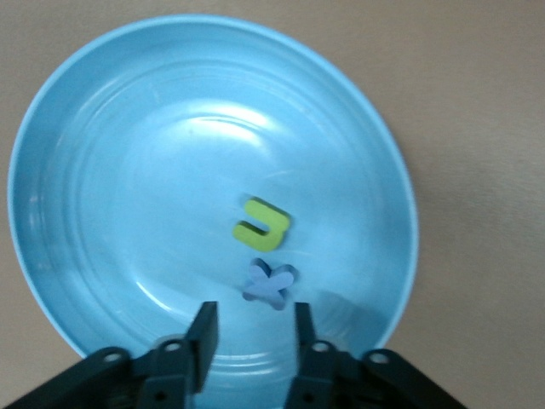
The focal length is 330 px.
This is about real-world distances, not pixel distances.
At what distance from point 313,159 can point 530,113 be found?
0.322 feet

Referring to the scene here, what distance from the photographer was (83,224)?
0.587ft

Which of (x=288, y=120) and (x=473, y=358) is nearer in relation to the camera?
(x=288, y=120)

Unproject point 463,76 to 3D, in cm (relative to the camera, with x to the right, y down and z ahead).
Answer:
(8.4, -5.9, 14.6)

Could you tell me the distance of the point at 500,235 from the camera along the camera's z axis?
0.529 feet

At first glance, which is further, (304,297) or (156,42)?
(304,297)

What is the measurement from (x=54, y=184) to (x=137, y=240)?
0.05 m

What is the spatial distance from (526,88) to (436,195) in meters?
0.06

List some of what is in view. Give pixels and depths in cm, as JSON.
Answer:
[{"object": "yellow-green letter", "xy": [274, 225], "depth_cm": 16.5}, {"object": "blue plate", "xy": [129, 170], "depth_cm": 17.1}]

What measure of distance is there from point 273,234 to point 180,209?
0.167ft

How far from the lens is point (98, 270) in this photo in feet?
0.61

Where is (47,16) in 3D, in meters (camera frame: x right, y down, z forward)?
(-0.113, -0.095, 0.162)

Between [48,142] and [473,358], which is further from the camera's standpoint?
[473,358]

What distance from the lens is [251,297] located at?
0.589 ft

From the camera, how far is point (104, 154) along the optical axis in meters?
0.17

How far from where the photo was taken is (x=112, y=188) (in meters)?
0.17

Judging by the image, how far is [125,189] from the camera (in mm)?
174

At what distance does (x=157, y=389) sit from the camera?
87mm
